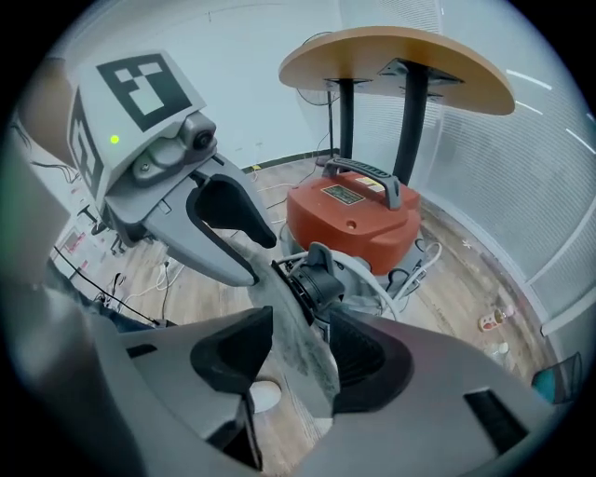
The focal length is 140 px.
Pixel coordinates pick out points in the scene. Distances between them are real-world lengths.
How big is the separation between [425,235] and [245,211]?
954 millimetres

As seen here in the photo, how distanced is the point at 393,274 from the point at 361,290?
55 millimetres

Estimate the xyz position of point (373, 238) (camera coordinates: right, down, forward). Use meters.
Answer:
(0.085, -0.003, 0.153)

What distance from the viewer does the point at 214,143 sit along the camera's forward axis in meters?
0.099

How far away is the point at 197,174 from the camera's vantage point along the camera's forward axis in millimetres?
95

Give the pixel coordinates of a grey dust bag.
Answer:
(294, 326)

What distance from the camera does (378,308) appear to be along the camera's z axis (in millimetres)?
190

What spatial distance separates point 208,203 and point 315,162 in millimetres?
1804

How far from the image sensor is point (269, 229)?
14.1 centimetres

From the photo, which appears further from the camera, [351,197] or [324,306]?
[351,197]

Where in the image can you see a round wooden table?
(396, 57)

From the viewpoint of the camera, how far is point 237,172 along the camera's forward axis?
0.427 feet

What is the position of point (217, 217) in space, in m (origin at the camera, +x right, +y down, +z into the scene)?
(-0.093, -0.026, 0.142)

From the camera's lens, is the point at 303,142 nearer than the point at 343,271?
No

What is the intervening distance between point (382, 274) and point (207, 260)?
0.697ft

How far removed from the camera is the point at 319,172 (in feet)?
4.522

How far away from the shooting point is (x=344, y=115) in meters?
0.574

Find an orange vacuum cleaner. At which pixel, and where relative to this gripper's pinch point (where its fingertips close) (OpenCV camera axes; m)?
(354, 214), offset (0.073, -0.085, 0.061)

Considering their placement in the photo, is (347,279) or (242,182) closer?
(242,182)

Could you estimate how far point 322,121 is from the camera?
4.830 feet
